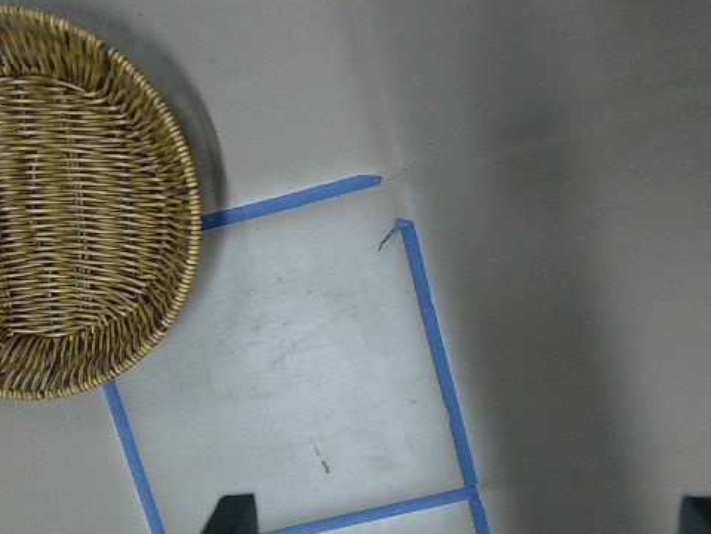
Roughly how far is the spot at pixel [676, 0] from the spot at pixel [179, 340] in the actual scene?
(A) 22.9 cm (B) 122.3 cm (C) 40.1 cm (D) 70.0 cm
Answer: C
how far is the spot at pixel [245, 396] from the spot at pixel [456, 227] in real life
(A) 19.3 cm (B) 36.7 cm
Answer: A
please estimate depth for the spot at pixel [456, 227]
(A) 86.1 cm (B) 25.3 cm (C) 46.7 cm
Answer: C
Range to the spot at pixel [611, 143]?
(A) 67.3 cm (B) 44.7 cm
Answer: B
